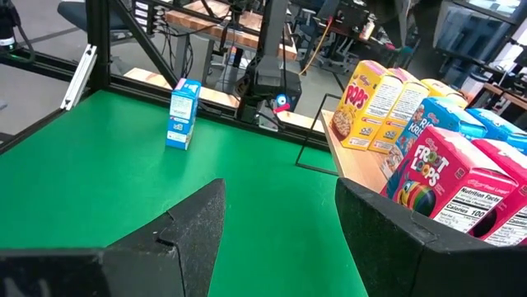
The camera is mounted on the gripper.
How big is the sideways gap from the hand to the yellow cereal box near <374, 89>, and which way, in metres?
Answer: Approximately 0.155 m right.
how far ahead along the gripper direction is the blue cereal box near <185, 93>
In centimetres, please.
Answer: Still 38.8 cm.
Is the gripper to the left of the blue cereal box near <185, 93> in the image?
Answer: no
